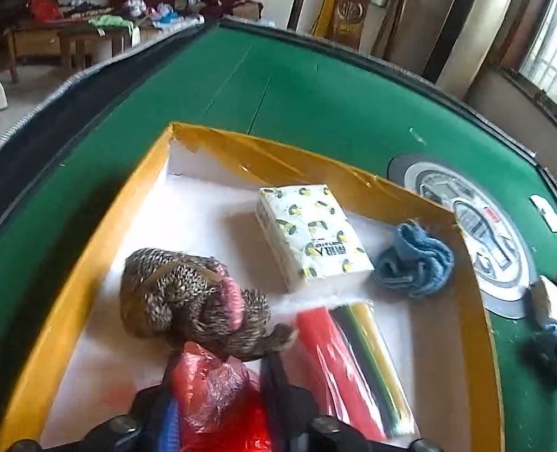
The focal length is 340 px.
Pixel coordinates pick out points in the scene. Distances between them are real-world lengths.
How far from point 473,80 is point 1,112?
2.866 meters

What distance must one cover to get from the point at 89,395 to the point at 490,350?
0.707ft

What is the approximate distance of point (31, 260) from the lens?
6.22 inches

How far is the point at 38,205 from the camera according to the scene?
0.185 meters

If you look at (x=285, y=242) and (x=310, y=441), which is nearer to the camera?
(x=310, y=441)

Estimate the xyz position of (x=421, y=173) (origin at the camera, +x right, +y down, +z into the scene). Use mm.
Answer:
(165, -64, 358)

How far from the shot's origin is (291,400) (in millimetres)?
84

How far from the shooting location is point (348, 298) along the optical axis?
0.200 m

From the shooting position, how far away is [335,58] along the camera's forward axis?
58.6 cm

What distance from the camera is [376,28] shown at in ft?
6.331

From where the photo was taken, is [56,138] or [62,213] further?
[56,138]

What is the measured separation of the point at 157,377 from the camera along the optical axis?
0.137m

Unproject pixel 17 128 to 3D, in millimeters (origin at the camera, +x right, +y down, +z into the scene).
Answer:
(-211, -93, 211)

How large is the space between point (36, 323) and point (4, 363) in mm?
29

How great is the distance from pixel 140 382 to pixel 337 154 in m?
0.266

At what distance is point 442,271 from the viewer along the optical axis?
0.193 metres
